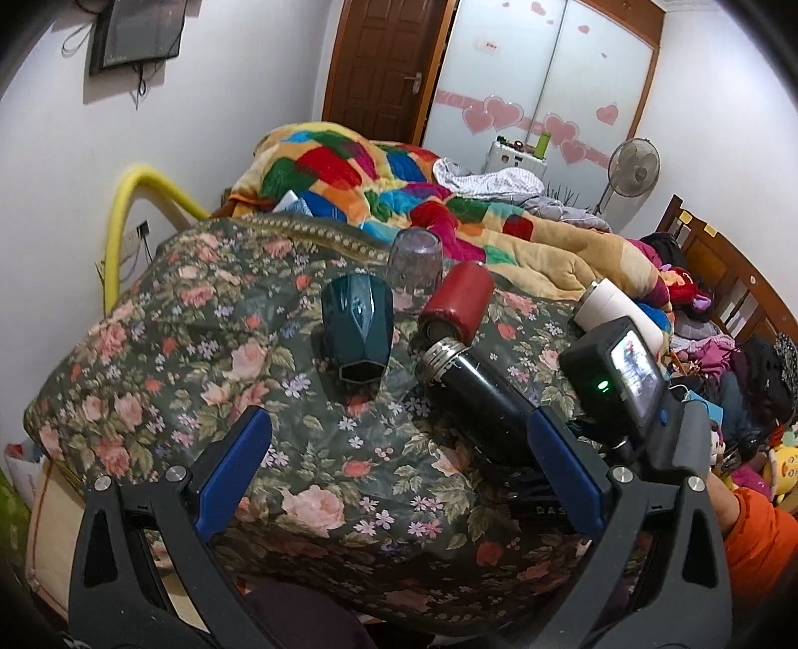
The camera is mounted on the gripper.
**Okay, and how long is the faceted teal cup @ (x=357, y=325) (centimeters)? Format: JSON**
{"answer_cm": 10.7}

**How far would I have to move to get from the faceted teal cup @ (x=357, y=325) to the floral green quilt @ (x=210, y=310) in a straight line (centimeters)? Format: JSON**
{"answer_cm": 22.9}

**Which is closer to where the photo was taken from, the faceted teal cup @ (x=357, y=325) or the floral green quilt @ (x=210, y=310)? Format: JSON**
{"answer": "faceted teal cup"}

**Looking at the picture, what's the actual width of the faceted teal cup @ (x=357, y=325) (centimeters)? Format: JSON**
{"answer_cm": 6.6}

